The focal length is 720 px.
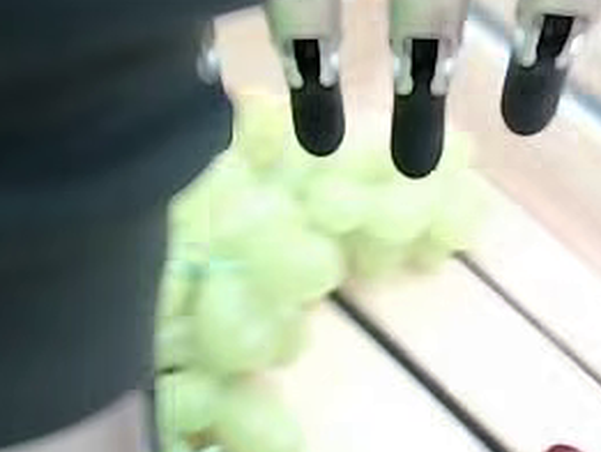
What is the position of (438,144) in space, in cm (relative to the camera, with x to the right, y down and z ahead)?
(3.3, -1.9, 17.7)

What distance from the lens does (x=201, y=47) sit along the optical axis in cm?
6.2

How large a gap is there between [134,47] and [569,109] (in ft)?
1.089

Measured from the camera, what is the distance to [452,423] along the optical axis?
0.269 metres

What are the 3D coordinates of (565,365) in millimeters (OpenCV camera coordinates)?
(114, 60, 304)

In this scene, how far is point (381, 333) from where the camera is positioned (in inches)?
11.26

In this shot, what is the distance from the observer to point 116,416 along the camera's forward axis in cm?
7.1

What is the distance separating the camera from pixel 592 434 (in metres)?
0.284

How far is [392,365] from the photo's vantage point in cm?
27.8

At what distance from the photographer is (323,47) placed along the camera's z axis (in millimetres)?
158

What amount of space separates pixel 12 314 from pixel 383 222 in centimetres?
22.8

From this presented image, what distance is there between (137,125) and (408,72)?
0.112m

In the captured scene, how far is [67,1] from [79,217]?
1.7 centimetres

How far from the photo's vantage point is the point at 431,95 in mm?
165

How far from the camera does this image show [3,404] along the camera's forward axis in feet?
0.212

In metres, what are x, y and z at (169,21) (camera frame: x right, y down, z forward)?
(-0.009, -0.014, 0.055)
